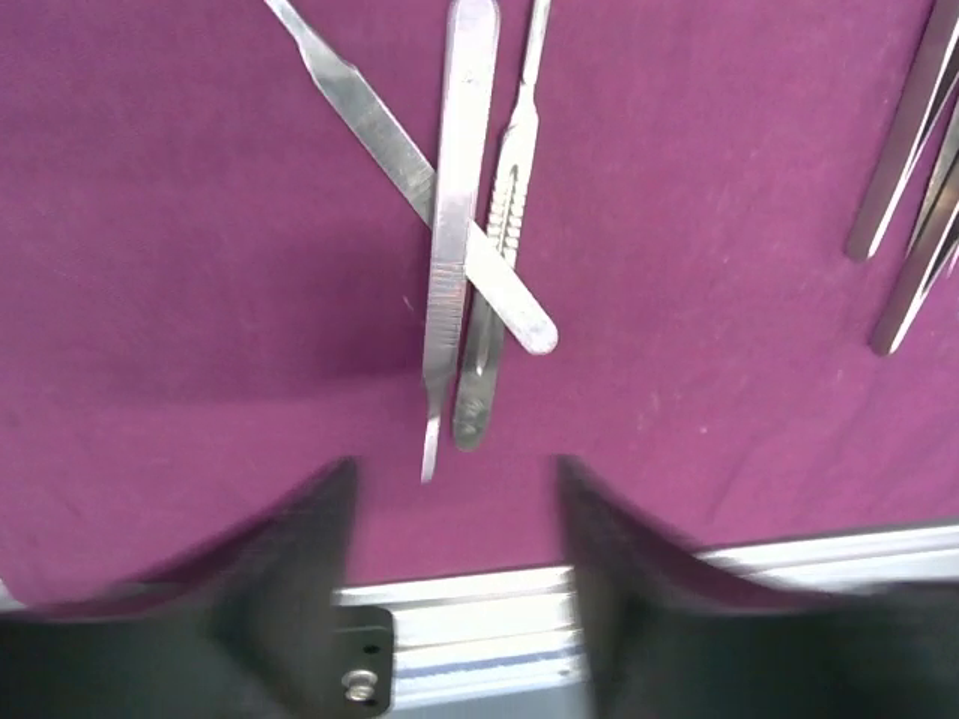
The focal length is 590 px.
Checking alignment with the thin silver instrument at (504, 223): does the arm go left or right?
right
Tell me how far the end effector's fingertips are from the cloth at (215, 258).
approximately 7.9 cm
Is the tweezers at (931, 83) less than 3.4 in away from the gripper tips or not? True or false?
false
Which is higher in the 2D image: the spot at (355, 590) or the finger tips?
the finger tips
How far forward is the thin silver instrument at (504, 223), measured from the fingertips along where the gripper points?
approximately 5.1 cm
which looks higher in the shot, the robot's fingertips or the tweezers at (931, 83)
the tweezers at (931, 83)
